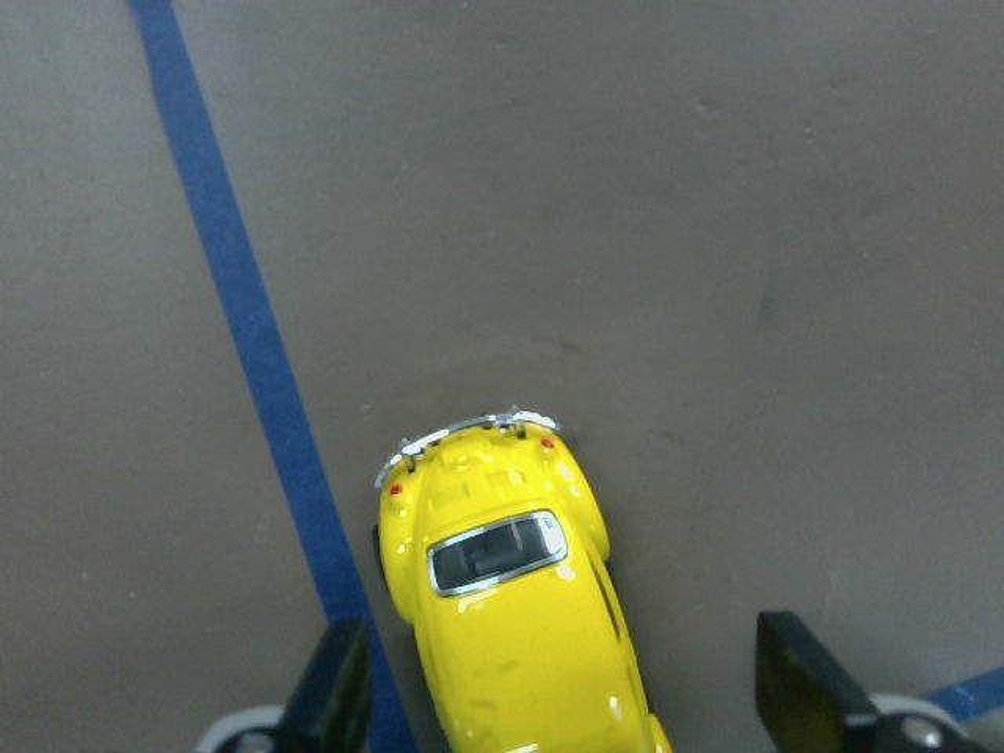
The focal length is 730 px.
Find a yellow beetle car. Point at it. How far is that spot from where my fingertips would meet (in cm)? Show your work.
Where the fingertips would meet: pixel (560, 644), depth ≈ 16.0 cm
Yellow beetle car: pixel (493, 545), depth ≈ 13.9 cm
Ahead = object depth - fingertip depth = 13.9 - 16.0 = -2.1 cm
Right of the fingertips ≈ -1.4 cm
Down from the fingertips ≈ -2.7 cm
Distance = sqrt(ahead^2 + right^2 + down^2) = sqrt((-2.1)^2 + (-1.4)^2 + (-2.7)^2) = 3.7 cm
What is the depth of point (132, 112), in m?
0.159
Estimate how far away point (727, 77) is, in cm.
16.9
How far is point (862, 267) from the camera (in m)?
0.172
